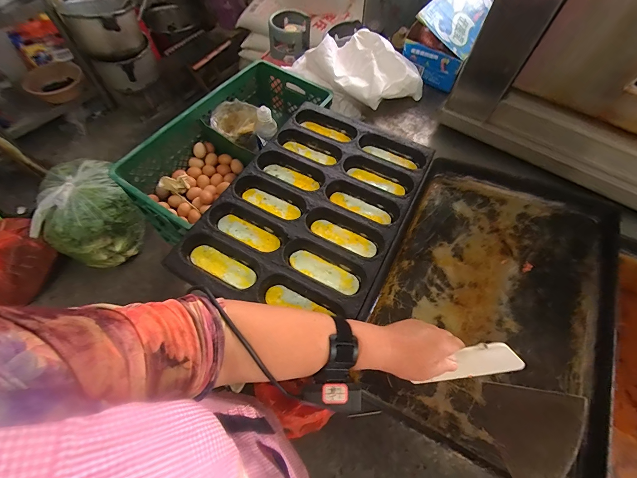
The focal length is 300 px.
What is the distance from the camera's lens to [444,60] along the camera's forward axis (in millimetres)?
965

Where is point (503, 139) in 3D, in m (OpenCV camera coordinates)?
(0.552, -0.299, 0.894)

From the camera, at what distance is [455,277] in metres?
0.641

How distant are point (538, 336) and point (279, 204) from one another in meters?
0.599

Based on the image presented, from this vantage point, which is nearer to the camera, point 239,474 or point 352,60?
point 239,474

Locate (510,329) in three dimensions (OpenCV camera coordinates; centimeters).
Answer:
(36.5, 17.2, 57.0)

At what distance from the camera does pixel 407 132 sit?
0.948 meters

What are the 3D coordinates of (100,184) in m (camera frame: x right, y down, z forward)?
(-0.910, -0.228, 1.249)

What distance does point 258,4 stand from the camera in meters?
1.639

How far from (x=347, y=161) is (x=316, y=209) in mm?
181

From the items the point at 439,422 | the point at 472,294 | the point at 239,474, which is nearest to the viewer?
the point at 239,474

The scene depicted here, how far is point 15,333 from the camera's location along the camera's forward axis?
0.597 feet

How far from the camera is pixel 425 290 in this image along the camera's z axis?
0.632m

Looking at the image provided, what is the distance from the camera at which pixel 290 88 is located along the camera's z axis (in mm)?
1107

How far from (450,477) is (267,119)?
1342 mm

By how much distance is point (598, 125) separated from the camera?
29.90 inches

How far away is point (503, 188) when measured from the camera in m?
0.754

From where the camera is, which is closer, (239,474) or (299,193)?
(239,474)

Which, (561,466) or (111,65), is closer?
(561,466)

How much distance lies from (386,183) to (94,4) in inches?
56.62

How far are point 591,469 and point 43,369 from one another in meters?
0.665

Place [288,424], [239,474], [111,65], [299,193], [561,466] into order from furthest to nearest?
[111,65]
[288,424]
[299,193]
[561,466]
[239,474]

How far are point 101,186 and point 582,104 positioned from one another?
163.5cm
